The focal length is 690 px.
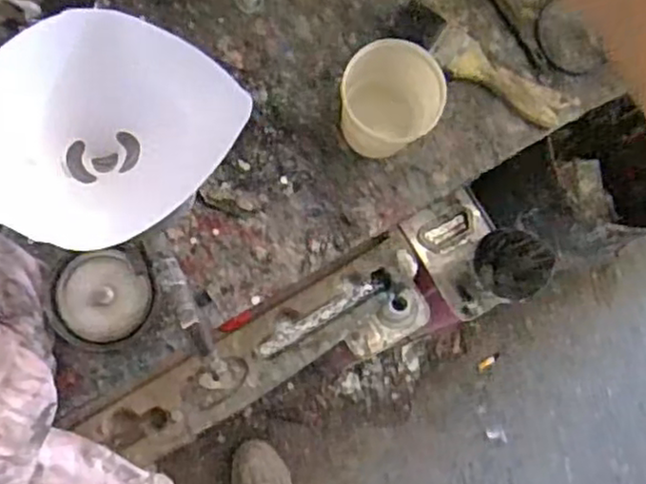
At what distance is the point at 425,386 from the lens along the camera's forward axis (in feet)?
4.361

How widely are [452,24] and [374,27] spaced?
0.258ft

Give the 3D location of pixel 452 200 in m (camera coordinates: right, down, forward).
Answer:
(0.162, -0.052, 0.860)

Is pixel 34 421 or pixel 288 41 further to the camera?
pixel 288 41

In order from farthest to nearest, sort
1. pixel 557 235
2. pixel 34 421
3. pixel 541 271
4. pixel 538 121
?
pixel 557 235
pixel 541 271
pixel 538 121
pixel 34 421

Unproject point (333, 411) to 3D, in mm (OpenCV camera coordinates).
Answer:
(20, 325, 1303)

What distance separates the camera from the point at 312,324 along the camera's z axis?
0.727 m

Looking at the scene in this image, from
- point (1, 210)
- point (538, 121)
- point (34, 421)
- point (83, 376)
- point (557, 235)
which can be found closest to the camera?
point (1, 210)

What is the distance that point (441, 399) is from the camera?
1.331 meters

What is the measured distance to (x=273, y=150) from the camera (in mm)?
679

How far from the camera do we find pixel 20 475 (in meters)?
0.569

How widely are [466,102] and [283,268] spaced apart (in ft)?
0.828

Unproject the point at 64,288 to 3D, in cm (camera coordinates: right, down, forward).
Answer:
(-23.2, 4.2, 61.4)

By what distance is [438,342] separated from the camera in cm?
134.2

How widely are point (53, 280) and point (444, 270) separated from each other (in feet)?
1.456

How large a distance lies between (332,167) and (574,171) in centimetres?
50.8

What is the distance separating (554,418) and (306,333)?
2.663ft

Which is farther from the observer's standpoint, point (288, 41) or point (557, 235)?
point (557, 235)

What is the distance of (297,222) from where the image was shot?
26.51 inches

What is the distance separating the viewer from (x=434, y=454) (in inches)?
51.54

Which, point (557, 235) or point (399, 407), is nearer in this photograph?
point (557, 235)

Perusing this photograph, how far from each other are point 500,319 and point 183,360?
82.2cm

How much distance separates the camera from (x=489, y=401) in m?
1.336
